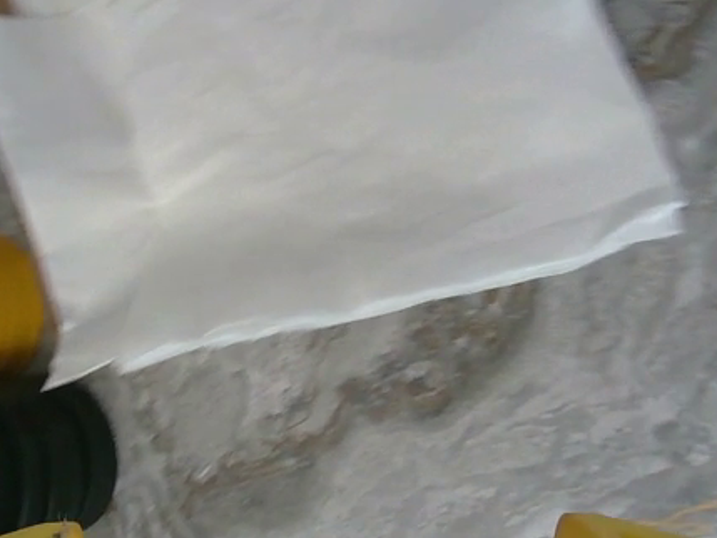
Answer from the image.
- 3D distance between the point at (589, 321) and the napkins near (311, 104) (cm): 14.3
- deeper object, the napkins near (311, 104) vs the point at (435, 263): napkins near (311, 104)
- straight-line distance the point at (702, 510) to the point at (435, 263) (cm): 14.9
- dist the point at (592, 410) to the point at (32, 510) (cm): 24.7
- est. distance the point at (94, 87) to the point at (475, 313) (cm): 20.7
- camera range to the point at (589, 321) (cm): 26.8
